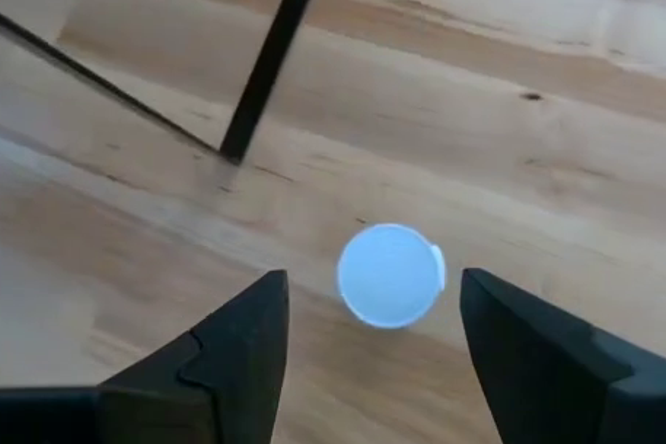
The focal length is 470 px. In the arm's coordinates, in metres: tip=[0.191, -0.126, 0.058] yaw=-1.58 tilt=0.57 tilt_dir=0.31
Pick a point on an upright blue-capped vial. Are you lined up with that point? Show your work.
Upright blue-capped vial: pixel (392, 275)
Where the gripper would land: (387, 288)
Offset right in the image ≈ 0.001 m
Offset up in the image ≈ 0.003 m
Image right, in the arm's axes = (cos(yaw), sin(yaw)) = (cos(-1.58), sin(-1.58)) = (-0.009, -1.000)
Image up, in the arm's axes = (-sin(yaw), cos(yaw)) = (1.000, -0.009)
Move = offset right × image right + offset up × image up = 0.001 × (-0.009, -1.000) + 0.003 × (1.000, -0.009) = (0.003, -0.001) m
Goal = tip + move = (0.191, -0.126) + (0.003, -0.001) = (0.194, -0.127) m
Length of the move = √(0.003² + (-0.001)²) = 0.003 m
Lined up (within 0.02 m)? 0.003 < 0.02, so yes
